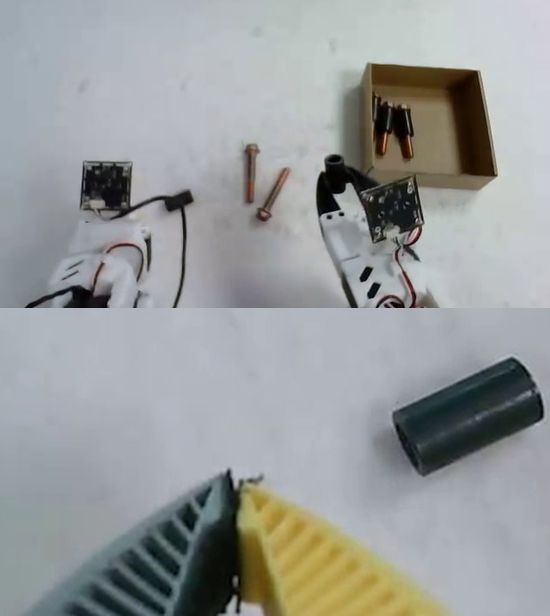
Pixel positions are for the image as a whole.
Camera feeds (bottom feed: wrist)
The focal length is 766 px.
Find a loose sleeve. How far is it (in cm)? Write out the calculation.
Position in the image: (469, 417)
Opposite edges: (402, 447), (536, 384)
Apparent span = sqrt((536 - 402)**2 + (447 - 384)**2) = 148 px
Real span ~ 3.7 cm
Depth = focal length * real span / apparent span = 766 * 3.7 / 148 = 19.2 cm
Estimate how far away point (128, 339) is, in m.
0.225
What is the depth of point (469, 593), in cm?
19.1
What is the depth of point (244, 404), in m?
0.214
